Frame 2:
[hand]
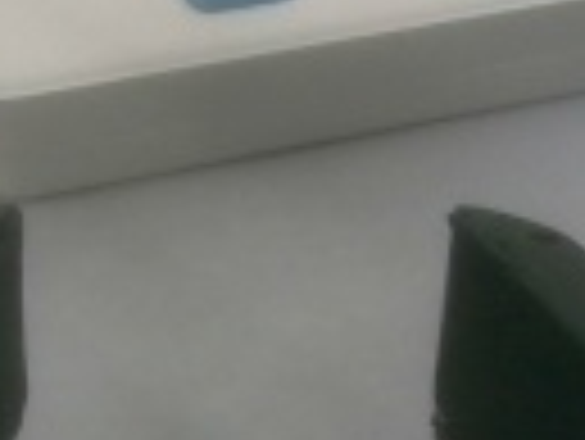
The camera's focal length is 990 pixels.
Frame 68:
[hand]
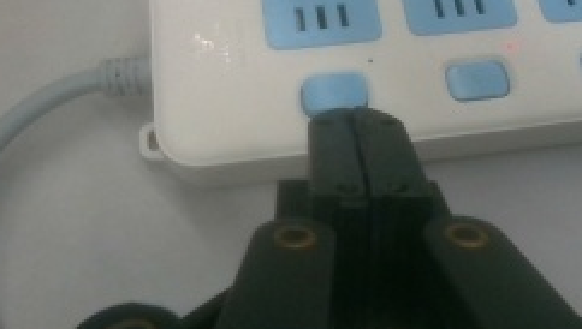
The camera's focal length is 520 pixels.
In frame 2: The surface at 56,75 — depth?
142 millimeters.
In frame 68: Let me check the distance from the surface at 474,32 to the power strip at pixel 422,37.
16 millimeters.
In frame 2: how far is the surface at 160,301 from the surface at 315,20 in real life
51 millimeters.
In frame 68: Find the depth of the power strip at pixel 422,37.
150 millimeters.
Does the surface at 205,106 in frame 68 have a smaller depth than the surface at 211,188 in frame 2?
Yes.
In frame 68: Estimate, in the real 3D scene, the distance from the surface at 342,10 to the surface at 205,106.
49 millimeters.
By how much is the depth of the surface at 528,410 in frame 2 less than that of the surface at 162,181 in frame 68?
83 millimeters.
